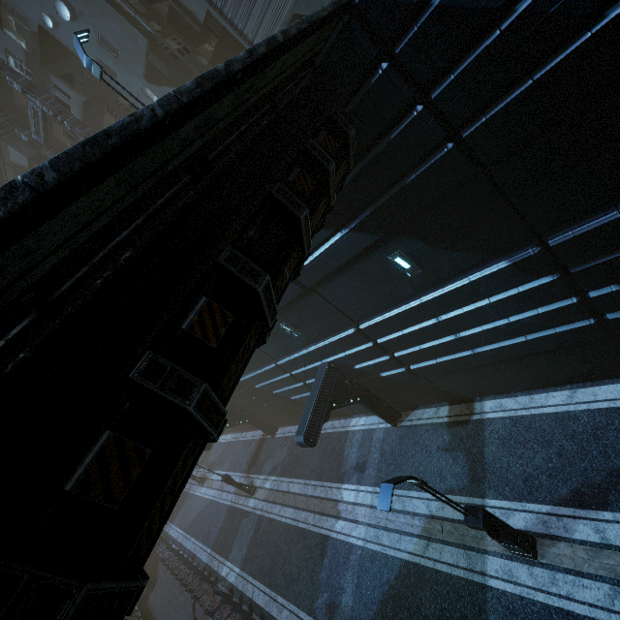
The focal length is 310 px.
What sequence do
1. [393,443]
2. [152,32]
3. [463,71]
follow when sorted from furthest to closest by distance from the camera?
[152,32], [393,443], [463,71]

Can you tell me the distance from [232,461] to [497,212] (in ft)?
92.1

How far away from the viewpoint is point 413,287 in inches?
363

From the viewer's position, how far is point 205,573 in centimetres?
2019

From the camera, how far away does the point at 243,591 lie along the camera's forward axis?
16.5 m

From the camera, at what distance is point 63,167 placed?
5.27ft

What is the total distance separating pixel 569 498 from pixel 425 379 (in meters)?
5.37

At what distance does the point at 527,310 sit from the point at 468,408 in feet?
19.1

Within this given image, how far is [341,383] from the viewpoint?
1369 cm

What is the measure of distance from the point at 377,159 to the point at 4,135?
33.2 metres

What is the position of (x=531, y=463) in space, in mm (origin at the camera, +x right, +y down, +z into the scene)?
(7007, 4860, 9812)

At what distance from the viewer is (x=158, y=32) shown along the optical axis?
18781 mm

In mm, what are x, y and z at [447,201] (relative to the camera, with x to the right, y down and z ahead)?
(3099, -2442, 7008)

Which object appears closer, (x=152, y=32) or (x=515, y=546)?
(x=515, y=546)

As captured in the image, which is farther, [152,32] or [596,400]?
[152,32]

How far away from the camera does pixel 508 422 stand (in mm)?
11094

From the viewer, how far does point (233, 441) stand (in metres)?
29.8

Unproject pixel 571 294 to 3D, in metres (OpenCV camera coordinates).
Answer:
(6.34, -0.36, 7.52)

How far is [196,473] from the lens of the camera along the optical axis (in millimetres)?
32688

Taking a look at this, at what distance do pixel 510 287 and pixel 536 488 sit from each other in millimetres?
6330

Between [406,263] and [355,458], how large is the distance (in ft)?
38.0

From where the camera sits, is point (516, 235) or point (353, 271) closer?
point (516, 235)

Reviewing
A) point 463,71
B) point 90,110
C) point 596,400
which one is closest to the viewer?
point 463,71
